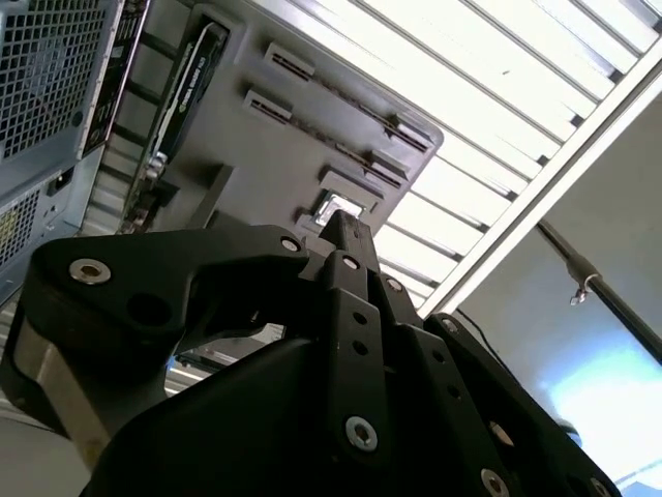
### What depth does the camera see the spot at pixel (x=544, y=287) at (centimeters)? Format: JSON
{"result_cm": 148}

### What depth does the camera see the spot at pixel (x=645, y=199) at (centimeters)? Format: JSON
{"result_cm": 125}

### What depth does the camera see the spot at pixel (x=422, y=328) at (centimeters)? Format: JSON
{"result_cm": 11}

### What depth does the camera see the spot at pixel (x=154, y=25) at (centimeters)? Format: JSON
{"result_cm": 30}

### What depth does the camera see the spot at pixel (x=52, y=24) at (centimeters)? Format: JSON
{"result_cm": 19}

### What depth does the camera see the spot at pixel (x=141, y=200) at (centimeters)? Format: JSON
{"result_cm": 30}

